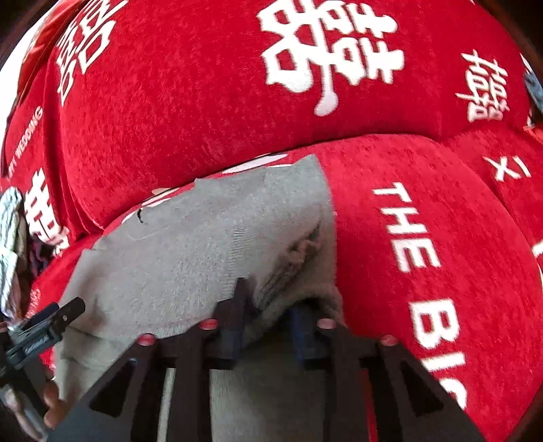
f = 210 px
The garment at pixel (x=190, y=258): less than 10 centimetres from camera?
No
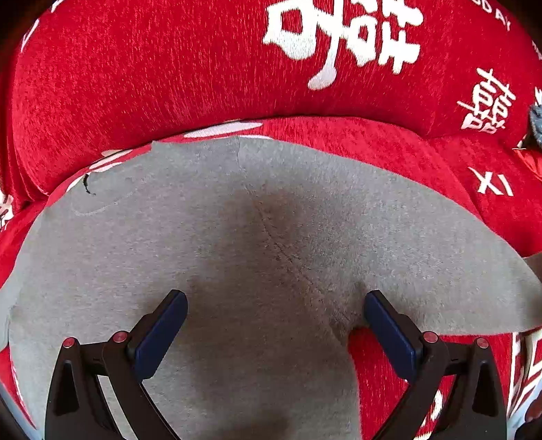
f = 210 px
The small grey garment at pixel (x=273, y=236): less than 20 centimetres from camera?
Yes
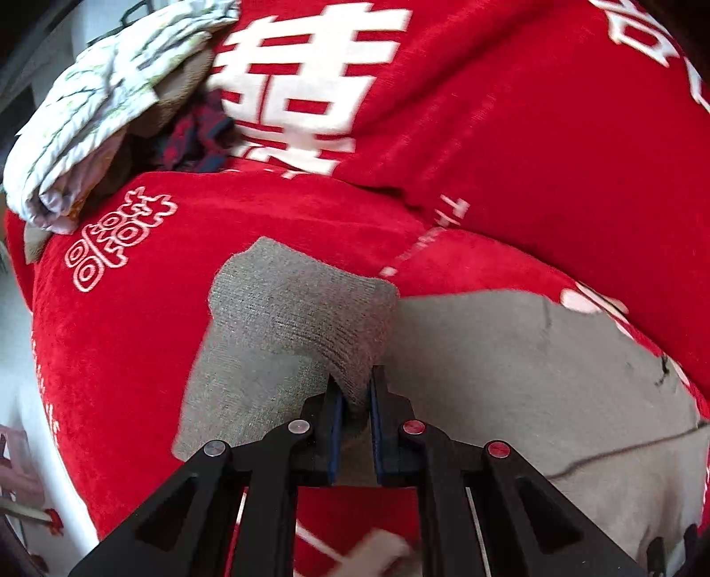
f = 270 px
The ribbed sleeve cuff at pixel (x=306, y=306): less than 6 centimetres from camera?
No
